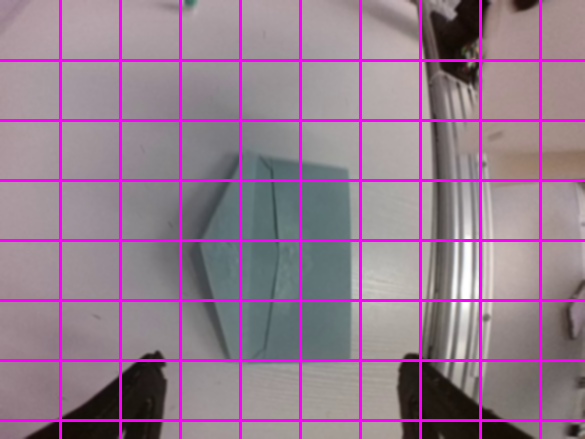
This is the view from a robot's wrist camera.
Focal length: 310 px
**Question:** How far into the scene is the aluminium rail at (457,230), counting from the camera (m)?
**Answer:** 0.386

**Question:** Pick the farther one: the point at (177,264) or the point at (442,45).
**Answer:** point at (442,45)

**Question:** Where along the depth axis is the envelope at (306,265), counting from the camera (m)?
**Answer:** 0.325

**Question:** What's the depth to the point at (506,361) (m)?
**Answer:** 0.360

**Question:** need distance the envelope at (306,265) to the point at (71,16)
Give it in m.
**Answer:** 0.489

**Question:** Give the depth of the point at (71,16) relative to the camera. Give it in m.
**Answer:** 0.326

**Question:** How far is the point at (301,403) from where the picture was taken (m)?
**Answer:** 0.283

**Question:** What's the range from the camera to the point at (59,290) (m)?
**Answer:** 0.249

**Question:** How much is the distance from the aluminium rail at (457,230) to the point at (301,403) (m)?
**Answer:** 0.301

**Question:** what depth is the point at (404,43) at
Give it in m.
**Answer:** 0.486

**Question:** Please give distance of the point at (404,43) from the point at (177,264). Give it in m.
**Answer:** 0.526

